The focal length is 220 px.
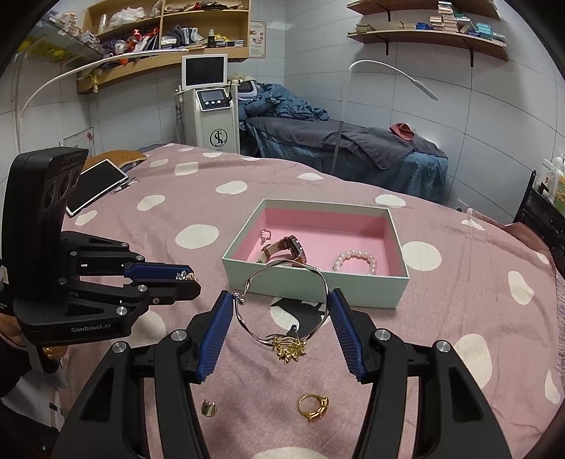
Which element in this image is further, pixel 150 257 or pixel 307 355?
pixel 150 257

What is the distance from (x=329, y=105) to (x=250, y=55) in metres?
1.31

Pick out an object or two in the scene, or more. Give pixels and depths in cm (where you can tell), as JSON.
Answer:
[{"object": "small dark ring", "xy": [208, 408]}, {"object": "massage bed", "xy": [346, 148], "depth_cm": 83.9}, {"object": "gold ring", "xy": [314, 408]}, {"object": "silver bangle", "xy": [285, 300]}, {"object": "tablet", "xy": [93, 185]}]

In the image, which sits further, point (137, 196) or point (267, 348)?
point (137, 196)

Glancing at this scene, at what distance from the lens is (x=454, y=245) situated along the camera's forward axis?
27.6 centimetres

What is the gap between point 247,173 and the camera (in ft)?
1.75

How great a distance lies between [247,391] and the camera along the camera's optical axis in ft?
0.48

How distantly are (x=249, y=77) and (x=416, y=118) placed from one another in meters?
1.83

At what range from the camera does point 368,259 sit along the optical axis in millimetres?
276

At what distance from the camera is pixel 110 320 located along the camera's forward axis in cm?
8.6

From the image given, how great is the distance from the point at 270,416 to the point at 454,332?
7.91 inches

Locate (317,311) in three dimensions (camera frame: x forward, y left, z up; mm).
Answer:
(220, -38, -79)

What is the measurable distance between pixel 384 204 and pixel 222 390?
41.2cm

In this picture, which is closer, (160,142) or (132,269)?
(132,269)

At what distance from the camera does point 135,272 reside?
141 mm

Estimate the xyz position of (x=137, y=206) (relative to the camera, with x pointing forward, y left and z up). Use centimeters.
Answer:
(40.7, 32.7, 7.2)

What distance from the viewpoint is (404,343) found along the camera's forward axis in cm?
6.8

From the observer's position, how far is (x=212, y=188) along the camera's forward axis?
47.4 cm
